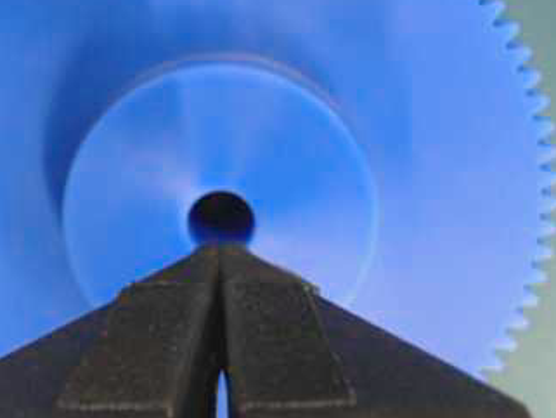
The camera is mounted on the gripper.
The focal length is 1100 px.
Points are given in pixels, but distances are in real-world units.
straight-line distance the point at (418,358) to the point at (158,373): 2.6 cm
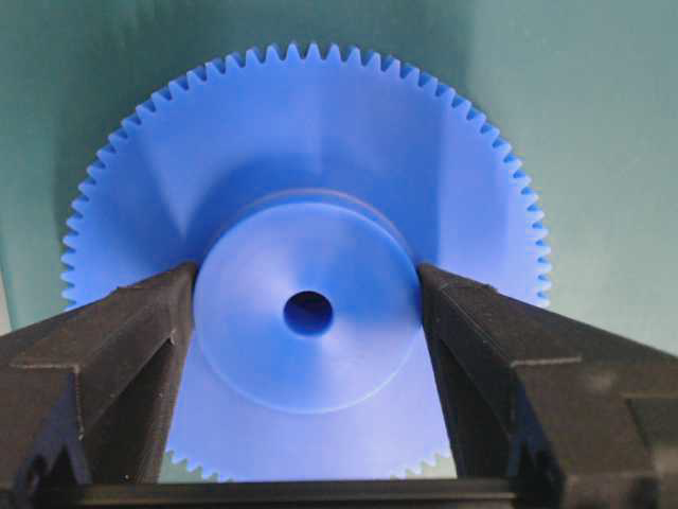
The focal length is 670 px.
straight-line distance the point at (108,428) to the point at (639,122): 14.6 cm
